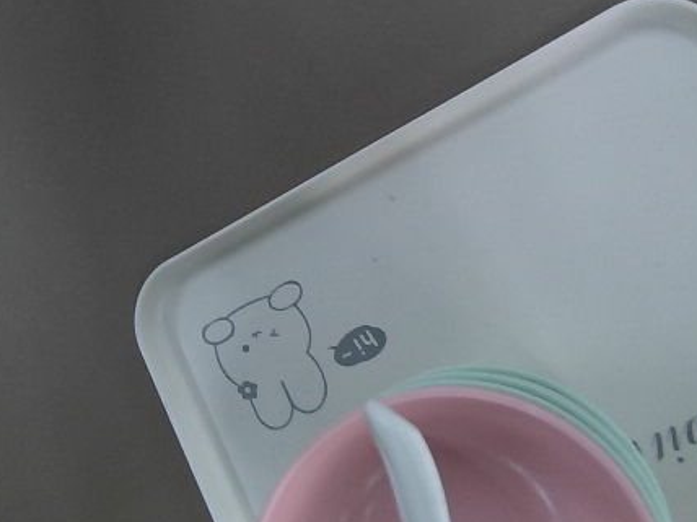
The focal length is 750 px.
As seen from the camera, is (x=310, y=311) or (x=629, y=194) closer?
(x=629, y=194)

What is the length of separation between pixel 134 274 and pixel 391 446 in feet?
0.820

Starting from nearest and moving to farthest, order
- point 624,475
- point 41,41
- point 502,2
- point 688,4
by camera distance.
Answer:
point 624,475
point 688,4
point 502,2
point 41,41

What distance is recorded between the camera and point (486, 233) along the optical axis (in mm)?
330

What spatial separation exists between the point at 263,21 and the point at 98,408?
21.6cm

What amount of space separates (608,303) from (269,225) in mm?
160

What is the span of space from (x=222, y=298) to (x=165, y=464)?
0.091m

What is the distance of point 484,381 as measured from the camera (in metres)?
0.324

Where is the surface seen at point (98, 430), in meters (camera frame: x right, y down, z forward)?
(-0.130, 0.089, 0.401)

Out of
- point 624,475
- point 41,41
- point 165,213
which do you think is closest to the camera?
point 624,475

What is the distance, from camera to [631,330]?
309 mm

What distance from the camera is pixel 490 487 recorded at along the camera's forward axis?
27.0 cm

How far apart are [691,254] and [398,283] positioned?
125 millimetres

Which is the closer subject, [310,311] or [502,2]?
[502,2]

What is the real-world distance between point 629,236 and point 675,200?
2.3 centimetres

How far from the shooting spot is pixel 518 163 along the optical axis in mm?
324

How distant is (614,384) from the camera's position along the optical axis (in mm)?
311

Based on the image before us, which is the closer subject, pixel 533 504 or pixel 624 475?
pixel 624 475

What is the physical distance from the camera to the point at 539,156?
321 millimetres

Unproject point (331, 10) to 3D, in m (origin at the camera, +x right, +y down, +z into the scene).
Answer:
(-0.008, -0.119, 0.355)

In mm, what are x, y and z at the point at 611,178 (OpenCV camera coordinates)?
(110, -35, 311)

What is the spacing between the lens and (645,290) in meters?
0.307

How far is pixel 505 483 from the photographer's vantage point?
0.872 feet
